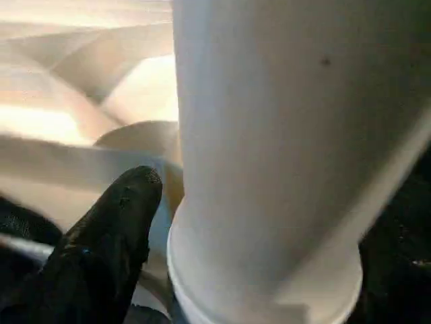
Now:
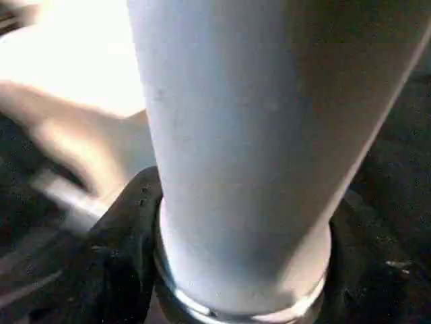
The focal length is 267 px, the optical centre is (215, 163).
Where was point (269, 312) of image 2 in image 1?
out of view
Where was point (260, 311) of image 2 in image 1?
out of view
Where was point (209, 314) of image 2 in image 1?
out of view
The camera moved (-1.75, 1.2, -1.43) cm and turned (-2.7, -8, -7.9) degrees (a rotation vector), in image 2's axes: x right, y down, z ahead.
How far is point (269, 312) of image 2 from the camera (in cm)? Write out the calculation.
In image 1: out of view, so can't triangulate
Depth ≈ 7.5 cm
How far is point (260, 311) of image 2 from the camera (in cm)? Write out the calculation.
In image 1: out of view, so can't triangulate
Depth ≈ 7.5 cm
